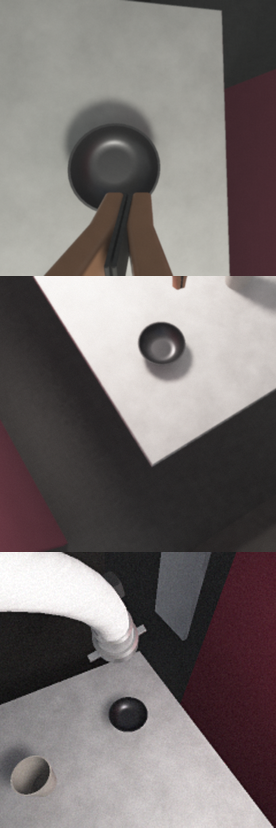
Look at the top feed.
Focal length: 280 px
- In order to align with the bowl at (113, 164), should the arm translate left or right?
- left
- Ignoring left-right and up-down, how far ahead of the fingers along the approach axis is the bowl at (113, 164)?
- about 22.8 cm
